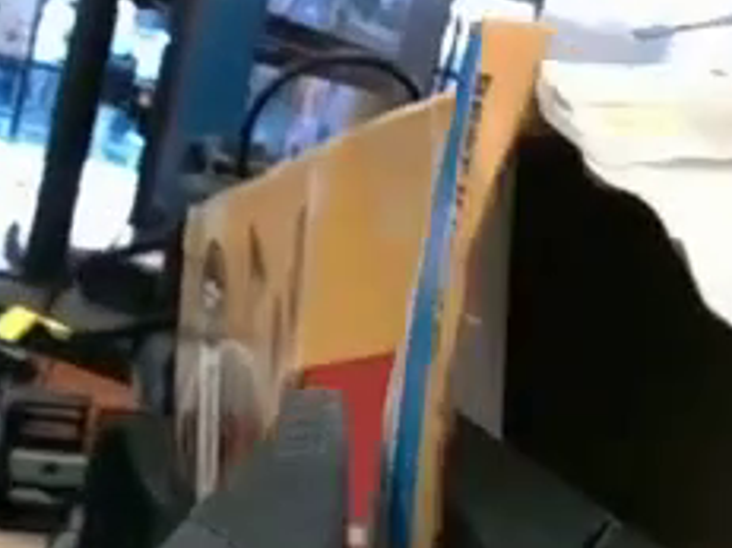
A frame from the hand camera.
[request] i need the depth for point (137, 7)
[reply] About 105.3 centimeters.
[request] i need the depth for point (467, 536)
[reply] About 8.0 centimeters.
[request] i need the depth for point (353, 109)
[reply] About 122.2 centimeters.
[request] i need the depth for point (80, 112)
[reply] About 104.2 centimeters.
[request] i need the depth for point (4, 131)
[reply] About 482.2 centimeters.
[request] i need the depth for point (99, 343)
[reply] About 98.7 centimeters.
